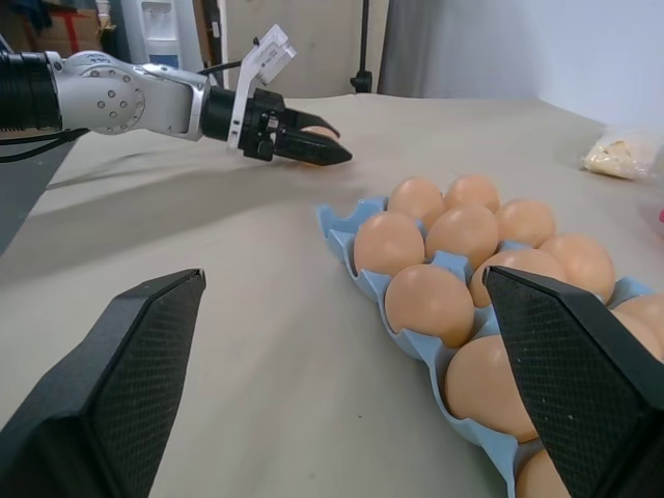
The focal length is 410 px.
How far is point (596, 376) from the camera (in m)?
0.064
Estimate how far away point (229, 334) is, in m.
0.217
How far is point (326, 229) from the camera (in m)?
0.277
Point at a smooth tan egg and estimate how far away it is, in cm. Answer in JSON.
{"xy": [427, 301], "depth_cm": 18.6}
